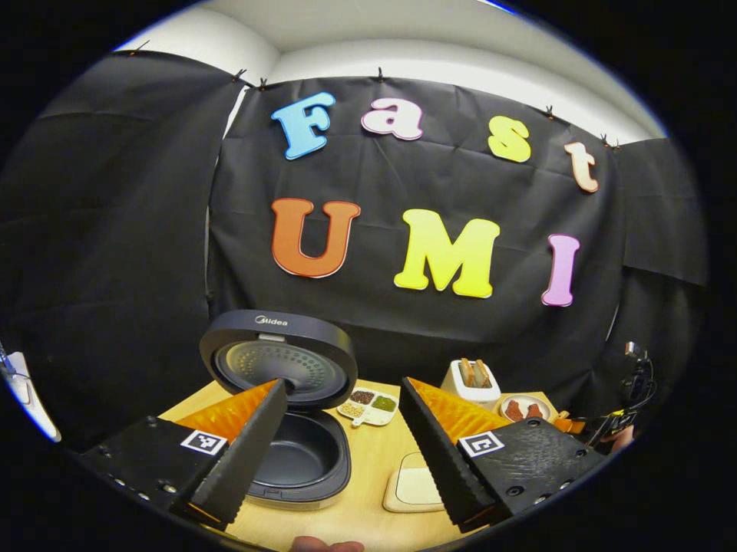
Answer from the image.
Would you say the dark rice cooker at pixel (304, 460) sits under 20 cm away from the camera? Write 1 for yes and 0 for no. 0
distance camera pixel (362, 418) 51.6 cm
Compute the depth of pixel (348, 131) in camera coordinates. 74.8 cm
